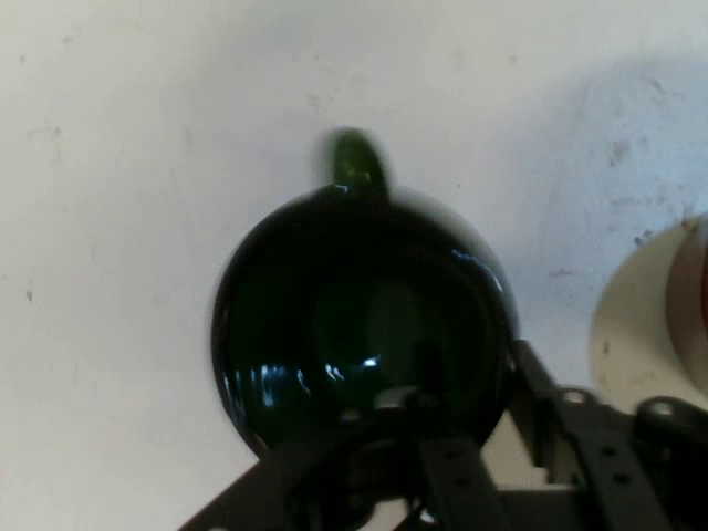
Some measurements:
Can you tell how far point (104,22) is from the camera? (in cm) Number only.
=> 31.4
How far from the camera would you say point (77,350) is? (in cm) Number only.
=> 30.5
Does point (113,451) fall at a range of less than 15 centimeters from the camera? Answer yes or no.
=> No
